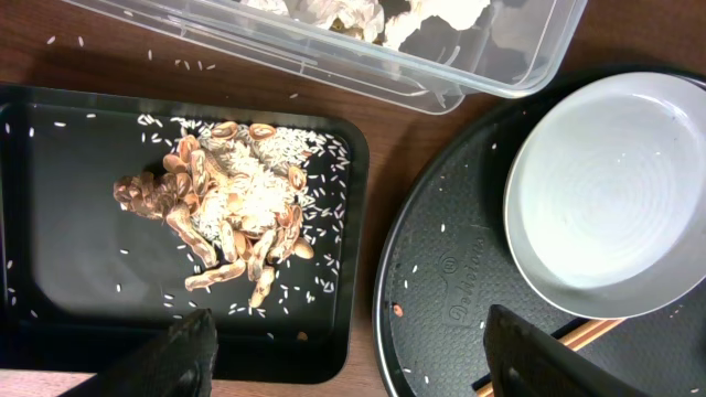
Guess how far the spot at pixel (387,236) is from the lens. I need it in mm. about 265 mm
What's the range from the camera to the spot at pixel (156,31)? I need it in mm. about 247 mm
Can you tell how far the spot at pixel (29,324) is from the camera? I need it in mm. about 270 mm
